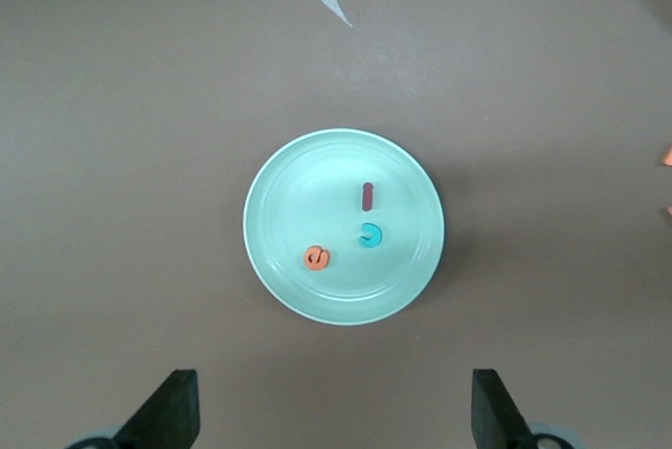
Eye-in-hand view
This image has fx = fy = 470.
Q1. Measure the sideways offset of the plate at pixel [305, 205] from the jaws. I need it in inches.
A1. 2.0 left

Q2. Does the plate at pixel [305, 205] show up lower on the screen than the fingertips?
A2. no

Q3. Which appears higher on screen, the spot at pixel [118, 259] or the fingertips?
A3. the spot at pixel [118, 259]

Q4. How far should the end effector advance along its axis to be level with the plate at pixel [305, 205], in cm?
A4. 30.9

